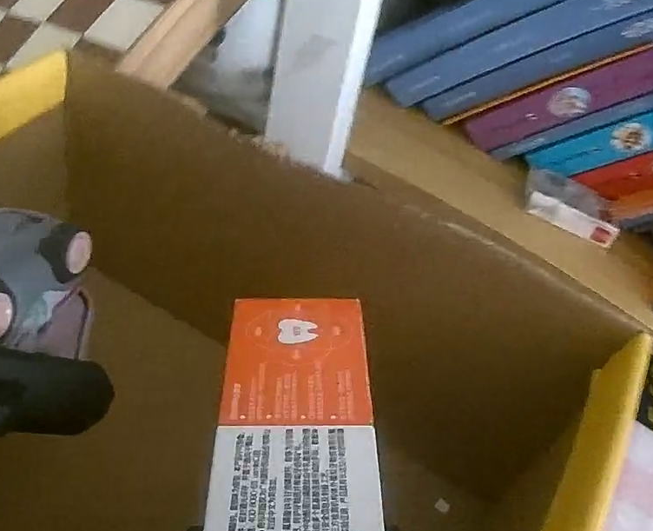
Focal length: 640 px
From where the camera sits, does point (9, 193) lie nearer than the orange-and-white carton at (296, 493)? no
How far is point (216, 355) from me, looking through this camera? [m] 0.286
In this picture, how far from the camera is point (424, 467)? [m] 0.263
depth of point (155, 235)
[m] 0.267
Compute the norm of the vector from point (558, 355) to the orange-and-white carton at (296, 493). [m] 0.110
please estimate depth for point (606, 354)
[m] 0.189
